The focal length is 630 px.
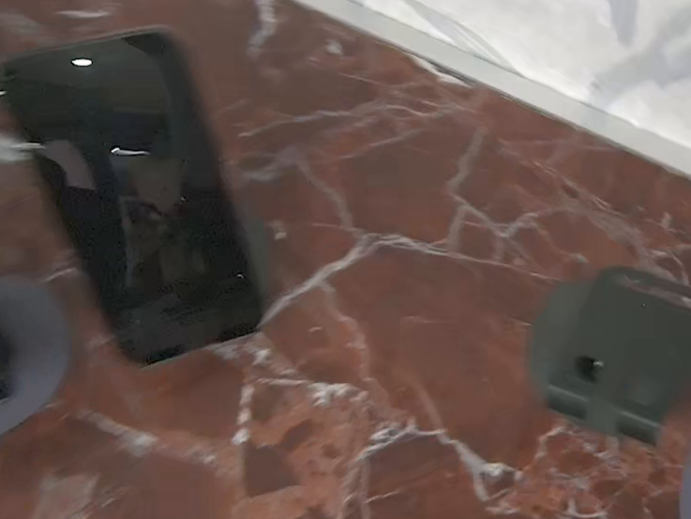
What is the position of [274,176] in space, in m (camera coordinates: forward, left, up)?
(0.411, 0.041, 0.050)

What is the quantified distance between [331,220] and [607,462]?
20.3 cm

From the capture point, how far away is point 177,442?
1.133 feet

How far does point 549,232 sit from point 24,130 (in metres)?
0.271

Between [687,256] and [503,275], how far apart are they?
0.385ft

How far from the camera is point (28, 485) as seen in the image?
344 mm

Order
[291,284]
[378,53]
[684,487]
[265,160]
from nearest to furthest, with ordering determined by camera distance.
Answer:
[684,487], [291,284], [265,160], [378,53]

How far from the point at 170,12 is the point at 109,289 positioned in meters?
0.242

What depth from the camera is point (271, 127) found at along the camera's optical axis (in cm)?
42.8

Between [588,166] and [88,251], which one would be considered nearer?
[88,251]

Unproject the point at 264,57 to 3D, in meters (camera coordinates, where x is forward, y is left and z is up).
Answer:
(0.455, 0.053, 0.133)

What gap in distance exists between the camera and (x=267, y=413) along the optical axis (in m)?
0.347

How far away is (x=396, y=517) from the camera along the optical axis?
318mm

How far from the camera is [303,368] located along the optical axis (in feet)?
1.164

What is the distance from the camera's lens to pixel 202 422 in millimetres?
348

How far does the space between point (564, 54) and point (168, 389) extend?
320mm

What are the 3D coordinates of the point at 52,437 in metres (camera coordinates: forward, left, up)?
(0.352, 0.139, -0.080)

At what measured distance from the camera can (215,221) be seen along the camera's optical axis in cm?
31.1

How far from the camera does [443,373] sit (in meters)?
0.346

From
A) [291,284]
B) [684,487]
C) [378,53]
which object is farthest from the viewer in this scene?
[378,53]

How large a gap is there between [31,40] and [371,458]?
14.02 inches

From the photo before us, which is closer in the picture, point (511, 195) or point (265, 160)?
point (511, 195)

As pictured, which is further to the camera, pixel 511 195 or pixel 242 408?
pixel 511 195
